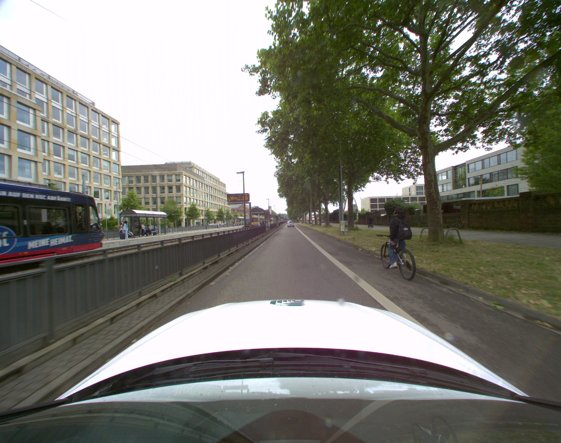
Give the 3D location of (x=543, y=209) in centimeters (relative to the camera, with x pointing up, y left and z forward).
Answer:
(64, -1572, 1273)

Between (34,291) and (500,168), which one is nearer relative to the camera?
(34,291)

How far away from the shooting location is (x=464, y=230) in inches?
657

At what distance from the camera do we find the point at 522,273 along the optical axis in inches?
190

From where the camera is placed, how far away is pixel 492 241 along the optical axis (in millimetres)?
9773

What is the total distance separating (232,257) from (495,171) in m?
69.8

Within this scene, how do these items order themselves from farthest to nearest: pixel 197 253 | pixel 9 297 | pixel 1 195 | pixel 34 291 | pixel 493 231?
pixel 493 231, pixel 1 195, pixel 197 253, pixel 34 291, pixel 9 297

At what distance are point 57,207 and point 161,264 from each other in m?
9.37

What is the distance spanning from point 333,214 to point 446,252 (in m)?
66.8

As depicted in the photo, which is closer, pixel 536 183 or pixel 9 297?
pixel 9 297

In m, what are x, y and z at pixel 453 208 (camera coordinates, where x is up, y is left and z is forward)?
(1.14, -17.13, 21.20)

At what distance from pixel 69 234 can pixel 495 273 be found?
52.5 feet

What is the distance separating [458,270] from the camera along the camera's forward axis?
5.35 meters

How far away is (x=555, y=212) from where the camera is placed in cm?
1220

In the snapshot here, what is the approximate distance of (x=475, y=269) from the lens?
5.38 metres

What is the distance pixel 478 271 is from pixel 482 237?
8.72m

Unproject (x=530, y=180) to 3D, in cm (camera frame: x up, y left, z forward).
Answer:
(399, -2507, 2138)

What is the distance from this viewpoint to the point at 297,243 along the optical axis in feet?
45.1

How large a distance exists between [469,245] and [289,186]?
2895cm

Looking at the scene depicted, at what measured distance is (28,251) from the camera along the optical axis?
846 centimetres

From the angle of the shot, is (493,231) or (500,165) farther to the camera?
(500,165)

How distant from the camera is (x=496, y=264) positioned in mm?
5760

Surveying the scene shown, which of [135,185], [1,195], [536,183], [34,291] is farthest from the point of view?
[135,185]
